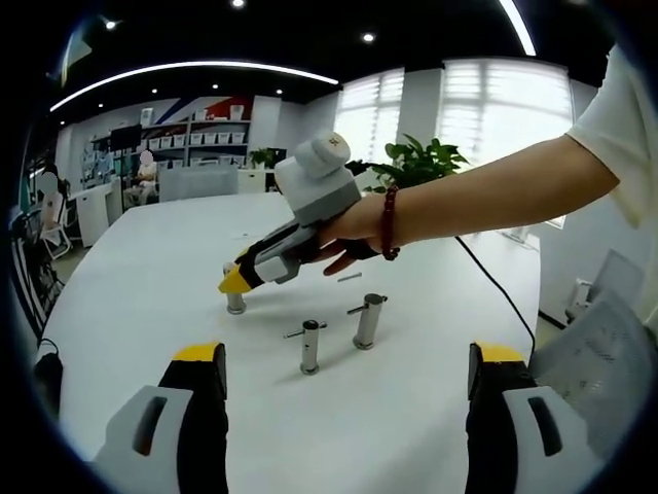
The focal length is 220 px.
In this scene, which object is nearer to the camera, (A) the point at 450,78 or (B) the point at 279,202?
(B) the point at 279,202

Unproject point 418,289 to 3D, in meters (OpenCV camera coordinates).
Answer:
(0.134, 0.068, 0.365)

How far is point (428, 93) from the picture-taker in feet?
7.02

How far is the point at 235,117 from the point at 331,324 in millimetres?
5382

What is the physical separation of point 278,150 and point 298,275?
3617 millimetres

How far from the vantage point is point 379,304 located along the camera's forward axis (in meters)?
0.21

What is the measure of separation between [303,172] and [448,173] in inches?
28.25

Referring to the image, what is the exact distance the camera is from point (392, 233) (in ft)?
0.60

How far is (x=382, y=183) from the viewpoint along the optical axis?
0.82m

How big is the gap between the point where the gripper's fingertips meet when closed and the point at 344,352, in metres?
0.12

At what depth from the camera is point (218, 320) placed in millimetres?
228

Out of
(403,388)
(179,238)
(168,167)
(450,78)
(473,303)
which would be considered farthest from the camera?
(168,167)

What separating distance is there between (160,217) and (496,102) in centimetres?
292.1

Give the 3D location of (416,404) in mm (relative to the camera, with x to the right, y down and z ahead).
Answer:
(70, 146, 161)

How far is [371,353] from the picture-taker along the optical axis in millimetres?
222

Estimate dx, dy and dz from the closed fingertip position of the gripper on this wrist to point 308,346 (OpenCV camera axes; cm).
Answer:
(-3.3, 2.2, 5.6)

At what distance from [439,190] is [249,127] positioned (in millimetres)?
5374

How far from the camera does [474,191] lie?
0.496 ft

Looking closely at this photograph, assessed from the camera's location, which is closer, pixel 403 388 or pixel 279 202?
pixel 403 388

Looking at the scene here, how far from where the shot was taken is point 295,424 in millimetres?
134

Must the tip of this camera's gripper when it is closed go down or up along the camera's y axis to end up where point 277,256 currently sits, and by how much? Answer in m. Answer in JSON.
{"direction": "up", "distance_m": 0.053}

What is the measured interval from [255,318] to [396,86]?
3.64 metres

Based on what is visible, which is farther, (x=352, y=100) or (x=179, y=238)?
(x=352, y=100)

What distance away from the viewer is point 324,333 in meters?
0.24

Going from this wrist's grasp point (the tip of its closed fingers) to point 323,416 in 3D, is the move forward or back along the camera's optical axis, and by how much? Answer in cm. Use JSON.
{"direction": "forward", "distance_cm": 3.0}

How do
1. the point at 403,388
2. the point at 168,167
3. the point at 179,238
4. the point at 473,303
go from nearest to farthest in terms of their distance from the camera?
1. the point at 403,388
2. the point at 473,303
3. the point at 179,238
4. the point at 168,167

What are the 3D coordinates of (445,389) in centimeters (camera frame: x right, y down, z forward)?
(10.7, 14.5, 17.6)
